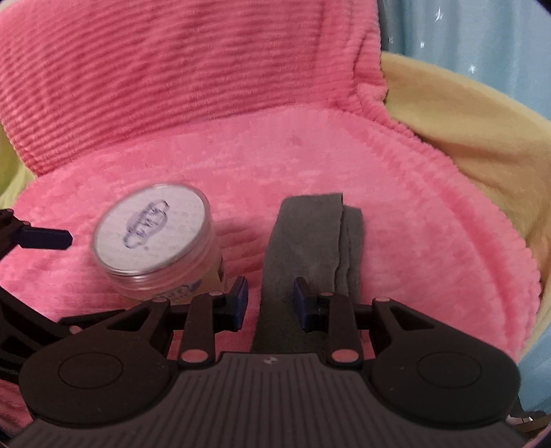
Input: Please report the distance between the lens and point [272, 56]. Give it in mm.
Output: 393 mm
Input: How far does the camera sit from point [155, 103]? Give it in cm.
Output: 37.4 cm
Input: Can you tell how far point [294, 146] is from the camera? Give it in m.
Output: 0.351 m
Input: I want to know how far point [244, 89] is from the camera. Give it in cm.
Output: 41.9 cm
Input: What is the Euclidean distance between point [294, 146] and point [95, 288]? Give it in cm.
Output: 30.4 cm
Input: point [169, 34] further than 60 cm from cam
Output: no
